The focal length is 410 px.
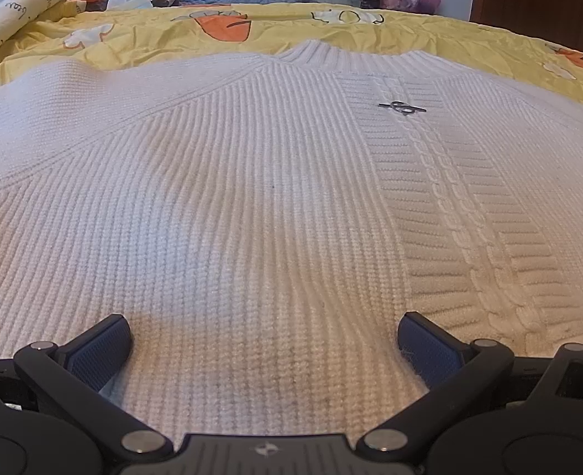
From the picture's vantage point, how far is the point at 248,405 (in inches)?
4.66

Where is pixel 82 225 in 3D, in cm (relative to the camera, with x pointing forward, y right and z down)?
(17.1, -9.5, -0.5)

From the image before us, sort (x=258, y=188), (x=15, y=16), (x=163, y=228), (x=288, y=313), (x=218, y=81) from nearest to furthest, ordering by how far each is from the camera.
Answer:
(x=288, y=313) → (x=163, y=228) → (x=258, y=188) → (x=218, y=81) → (x=15, y=16)

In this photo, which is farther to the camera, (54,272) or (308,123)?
(308,123)

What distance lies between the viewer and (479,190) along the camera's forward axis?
0.715 feet

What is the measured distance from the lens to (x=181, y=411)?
0.12m

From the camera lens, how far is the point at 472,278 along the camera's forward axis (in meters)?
0.17

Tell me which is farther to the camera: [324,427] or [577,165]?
[577,165]

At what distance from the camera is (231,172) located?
0.21 meters

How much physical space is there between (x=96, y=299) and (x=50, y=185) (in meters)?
0.09

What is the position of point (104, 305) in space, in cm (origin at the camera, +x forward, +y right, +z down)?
(14.3, -7.0, 2.6)

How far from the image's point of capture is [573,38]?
1808mm

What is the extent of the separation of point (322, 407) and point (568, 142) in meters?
0.29

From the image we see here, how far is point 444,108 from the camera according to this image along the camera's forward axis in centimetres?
29.7

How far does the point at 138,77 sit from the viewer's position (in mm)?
305

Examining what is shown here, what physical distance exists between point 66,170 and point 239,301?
0.13 metres

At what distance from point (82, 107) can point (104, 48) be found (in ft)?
0.49

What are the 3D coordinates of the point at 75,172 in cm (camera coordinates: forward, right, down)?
(19.8, -11.5, -3.4)

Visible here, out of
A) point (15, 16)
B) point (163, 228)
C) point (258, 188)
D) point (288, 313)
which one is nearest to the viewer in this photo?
point (288, 313)

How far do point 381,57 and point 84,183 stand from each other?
296 mm

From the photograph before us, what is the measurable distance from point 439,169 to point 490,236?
6.0cm

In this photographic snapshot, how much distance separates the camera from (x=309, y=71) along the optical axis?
12.77 inches

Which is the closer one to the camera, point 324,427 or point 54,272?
point 324,427
